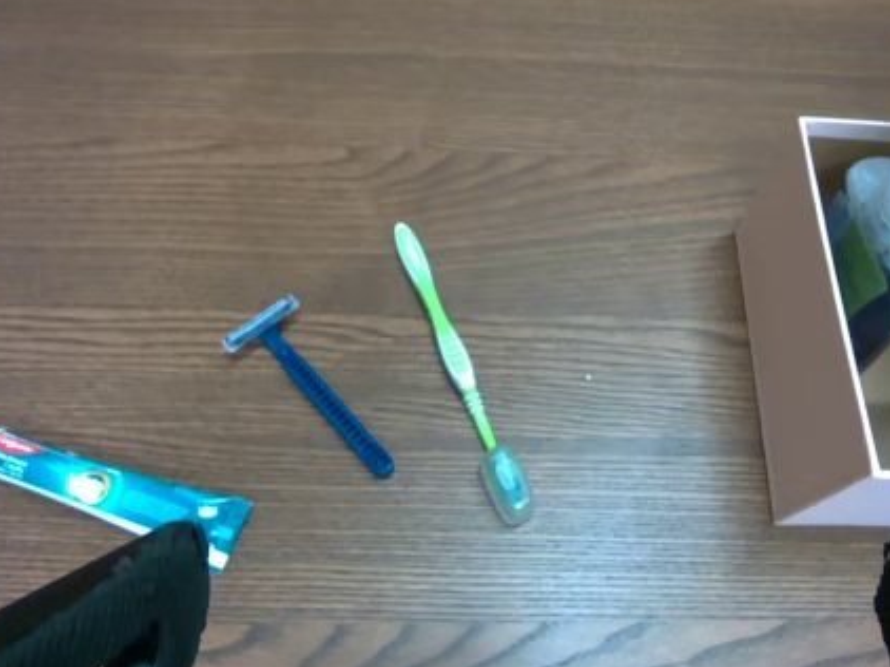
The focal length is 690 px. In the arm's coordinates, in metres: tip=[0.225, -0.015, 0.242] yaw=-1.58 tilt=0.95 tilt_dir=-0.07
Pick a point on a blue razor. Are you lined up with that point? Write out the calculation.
Blue razor: at (321, 385)
Going straight down, the gripper lands at: (492, 643)
Offset right in the image ≈ -0.096 m
Offset up in the image ≈ 0.120 m
Image right, in the arm's axes = (cos(yaw), sin(yaw)) = (cos(-1.58), sin(-1.58)) = (-0.009, -1.000)
Image up, in the arm's axes = (-sin(yaw), cos(yaw)) = (1.000, -0.009)
Move = offset right × image right + offset up × image up = -0.096 × (-0.009, -1.000) + 0.120 × (1.000, -0.009) = (0.121, 0.095) m
New position = tip + move = (0.225, -0.015) + (0.121, 0.095) = (0.346, 0.080) m
Length of the move = √(0.121² + 0.095²) = 0.154 m
Lined up (within 0.02 m)? 0.154 ≥ 0.02, so no
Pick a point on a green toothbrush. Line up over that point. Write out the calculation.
Green toothbrush: at (456, 364)
Going straight down, the gripper lands at: (492, 643)
Offset right in the image ≈ -0.026 m
Offset up in the image ≈ 0.135 m
Image right, in the arm's axes = (cos(yaw), sin(yaw)) = (cos(-1.58), sin(-1.58)) = (-0.009, -1.000)
Image up, in the arm's axes = (-sin(yaw), cos(yaw)) = (1.000, -0.009)
Move = offset right × image right + offset up × image up = -0.026 × (-0.009, -1.000) + 0.135 × (1.000, -0.009) = (0.135, 0.025) m
New position = tip + move = (0.225, -0.015) + (0.135, 0.025) = (0.360, 0.010) m
Length of the move = √(0.135² + 0.025²) = 0.137 m
Lined up before the move (within 0.02 m)? 0.137 ≥ 0.02, so no
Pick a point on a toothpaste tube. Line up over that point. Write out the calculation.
Toothpaste tube: at (93, 486)
Going straight down, the gripper lands at: (492, 643)
Offset right in the image ≈ -0.189 m
Offset up in the image ≈ 0.061 m
Image right, in the arm's axes = (cos(yaw), sin(yaw)) = (cos(-1.58), sin(-1.58)) = (-0.009, -1.000)
Image up, in the arm's axes = (-sin(yaw), cos(yaw)) = (1.000, -0.009)
Move = offset right × image right + offset up × image up = -0.189 × (-0.009, -1.000) + 0.061 × (1.000, -0.009) = (0.063, 0.188) m
New position = tip + move = (0.225, -0.015) + (0.063, 0.188) = (0.288, 0.173) m
Length of the move = √(0.063² + 0.188²) = 0.198 m
Lined up before the move (within 0.02 m)? 0.198 ≥ 0.02, so no
